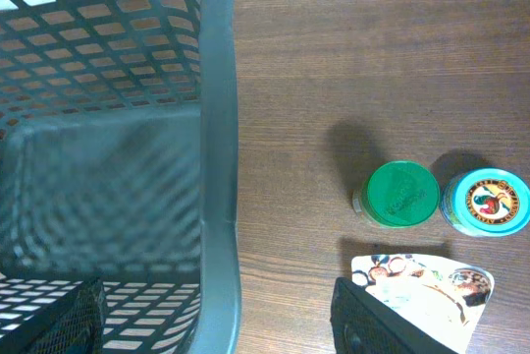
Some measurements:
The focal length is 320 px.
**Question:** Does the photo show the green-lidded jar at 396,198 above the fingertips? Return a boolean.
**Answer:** true

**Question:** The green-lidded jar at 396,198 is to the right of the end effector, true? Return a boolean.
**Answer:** true

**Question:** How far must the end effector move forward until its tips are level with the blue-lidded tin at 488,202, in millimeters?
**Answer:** about 227 mm

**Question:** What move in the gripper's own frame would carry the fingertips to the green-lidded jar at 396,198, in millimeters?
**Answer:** right: 172 mm, then down: 78 mm, then forward: 204 mm

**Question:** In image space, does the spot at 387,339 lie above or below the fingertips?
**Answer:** below

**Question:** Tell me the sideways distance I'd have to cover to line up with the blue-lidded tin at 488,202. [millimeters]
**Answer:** right: 286 mm

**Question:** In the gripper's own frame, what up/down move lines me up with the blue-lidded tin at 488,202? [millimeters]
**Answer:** down: 95 mm

